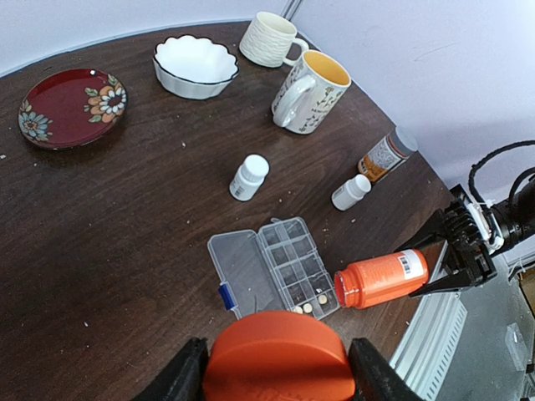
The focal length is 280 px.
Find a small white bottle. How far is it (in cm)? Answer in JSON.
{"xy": [252, 173], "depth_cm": 31.2}
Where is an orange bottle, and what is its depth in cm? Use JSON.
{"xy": [372, 281], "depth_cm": 27.7}
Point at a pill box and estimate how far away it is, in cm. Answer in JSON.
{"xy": [270, 269], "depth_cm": 31.8}
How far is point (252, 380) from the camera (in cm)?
7.7
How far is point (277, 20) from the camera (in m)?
0.497
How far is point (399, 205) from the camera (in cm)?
49.7
